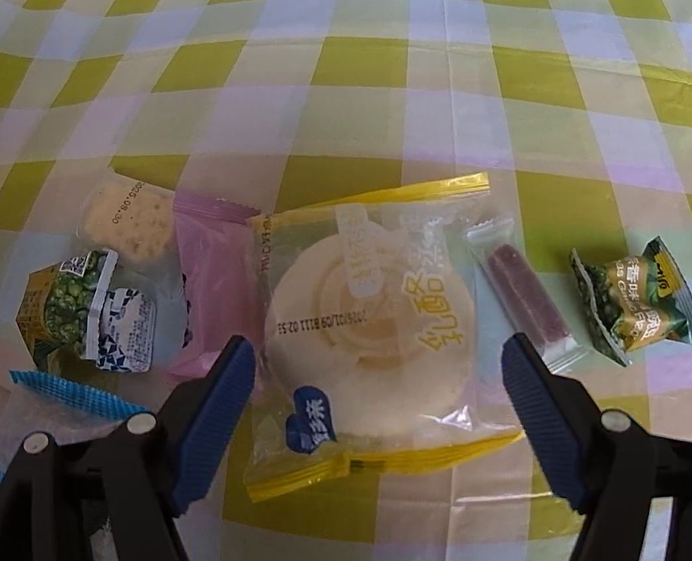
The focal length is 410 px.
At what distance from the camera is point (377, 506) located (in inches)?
5.08

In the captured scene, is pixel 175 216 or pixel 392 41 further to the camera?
pixel 392 41

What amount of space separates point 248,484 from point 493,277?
0.120 metres

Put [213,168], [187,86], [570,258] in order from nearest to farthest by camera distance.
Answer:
[570,258] → [213,168] → [187,86]

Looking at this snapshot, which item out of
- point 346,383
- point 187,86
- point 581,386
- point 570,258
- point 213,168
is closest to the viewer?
point 581,386

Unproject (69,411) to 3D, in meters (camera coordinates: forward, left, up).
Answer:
(0.124, 0.107, -0.053)

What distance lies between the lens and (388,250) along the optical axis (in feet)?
0.390

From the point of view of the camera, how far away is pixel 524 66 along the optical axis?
0.213m

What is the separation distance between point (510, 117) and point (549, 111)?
1.06 inches

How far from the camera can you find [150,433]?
7.4 cm

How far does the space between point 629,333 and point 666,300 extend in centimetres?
2.7

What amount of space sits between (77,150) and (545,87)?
0.303 m

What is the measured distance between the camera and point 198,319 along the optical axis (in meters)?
0.142

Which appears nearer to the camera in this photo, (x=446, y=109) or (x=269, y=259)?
(x=269, y=259)

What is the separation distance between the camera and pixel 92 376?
15.4cm

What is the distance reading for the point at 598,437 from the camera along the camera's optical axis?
0.219 ft

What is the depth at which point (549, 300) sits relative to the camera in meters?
0.143

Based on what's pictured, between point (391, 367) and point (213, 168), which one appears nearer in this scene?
point (391, 367)

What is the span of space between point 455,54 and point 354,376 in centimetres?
21.3

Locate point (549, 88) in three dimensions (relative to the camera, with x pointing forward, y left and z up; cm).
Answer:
(20.4, -12.3, 11.6)

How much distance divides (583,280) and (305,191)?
12.8cm

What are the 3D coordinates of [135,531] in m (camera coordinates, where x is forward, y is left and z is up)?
(0.050, 0.035, -0.041)

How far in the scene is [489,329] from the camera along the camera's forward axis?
15.1cm
